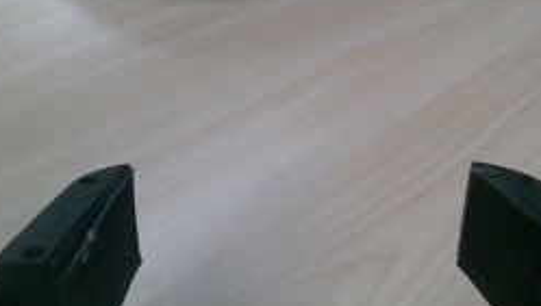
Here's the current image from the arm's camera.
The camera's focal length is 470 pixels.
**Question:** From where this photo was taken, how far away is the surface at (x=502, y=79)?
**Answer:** 227 mm.

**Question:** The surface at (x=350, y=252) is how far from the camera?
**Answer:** 159 mm.

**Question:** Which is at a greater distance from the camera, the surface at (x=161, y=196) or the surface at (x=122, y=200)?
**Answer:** The surface at (x=161, y=196).

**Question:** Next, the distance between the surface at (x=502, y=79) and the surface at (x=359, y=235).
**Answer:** 119 mm.

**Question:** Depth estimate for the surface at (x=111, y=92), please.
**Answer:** 171 mm.

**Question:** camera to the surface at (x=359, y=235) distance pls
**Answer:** 164 mm.

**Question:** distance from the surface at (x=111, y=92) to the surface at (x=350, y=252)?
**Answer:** 102 mm.

